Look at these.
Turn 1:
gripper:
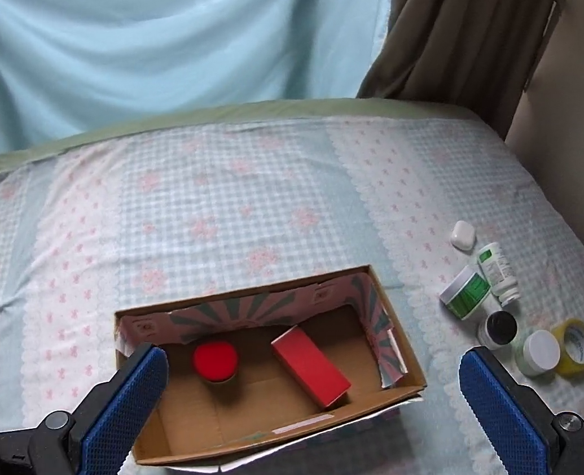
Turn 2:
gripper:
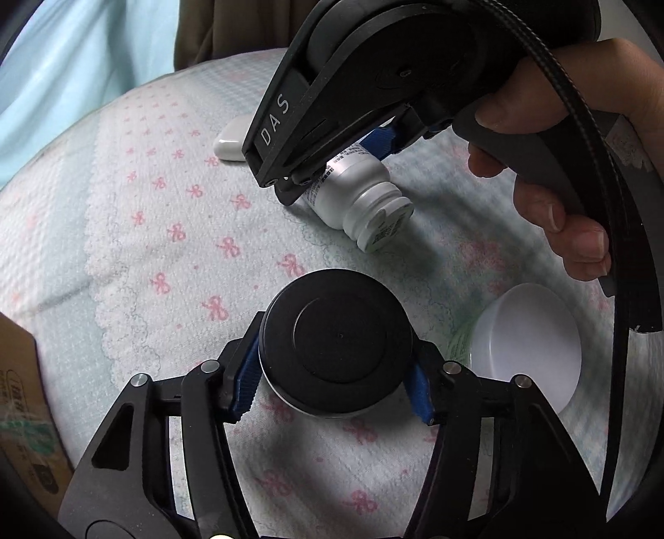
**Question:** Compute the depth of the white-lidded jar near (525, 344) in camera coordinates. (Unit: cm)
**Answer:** That's 8.0 centimetres.

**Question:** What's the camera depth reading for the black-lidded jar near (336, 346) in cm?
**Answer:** I'd say 8.0 centimetres.

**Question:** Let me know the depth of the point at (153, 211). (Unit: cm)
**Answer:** Its depth is about 14.8 centimetres.

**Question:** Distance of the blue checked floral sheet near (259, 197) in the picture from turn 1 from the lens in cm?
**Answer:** 59.5 centimetres or so.

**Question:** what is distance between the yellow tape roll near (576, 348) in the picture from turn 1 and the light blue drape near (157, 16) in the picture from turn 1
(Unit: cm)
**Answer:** The distance is about 117.4 centimetres.

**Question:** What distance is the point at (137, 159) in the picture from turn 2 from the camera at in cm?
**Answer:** Depth: 18.1 centimetres.

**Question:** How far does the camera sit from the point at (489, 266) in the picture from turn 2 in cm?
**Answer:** The camera is 14.8 centimetres from the point at (489, 266) in the picture from turn 2.

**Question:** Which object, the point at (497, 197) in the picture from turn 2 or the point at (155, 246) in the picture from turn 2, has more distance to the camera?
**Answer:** I'd go with the point at (497, 197) in the picture from turn 2.

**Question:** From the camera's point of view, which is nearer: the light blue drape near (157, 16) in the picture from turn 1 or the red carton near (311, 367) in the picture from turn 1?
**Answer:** That would be the red carton.

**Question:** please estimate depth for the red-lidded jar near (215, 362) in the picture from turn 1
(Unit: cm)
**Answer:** 38.5 centimetres or so.

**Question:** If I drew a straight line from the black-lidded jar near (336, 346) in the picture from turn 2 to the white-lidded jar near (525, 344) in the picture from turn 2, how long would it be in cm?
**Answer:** Somewhere around 8.1 centimetres.

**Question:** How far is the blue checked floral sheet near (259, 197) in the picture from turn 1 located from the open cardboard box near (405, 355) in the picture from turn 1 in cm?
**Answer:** Best guess: 36.1 centimetres.

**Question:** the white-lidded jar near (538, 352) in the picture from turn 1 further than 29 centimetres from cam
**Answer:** yes

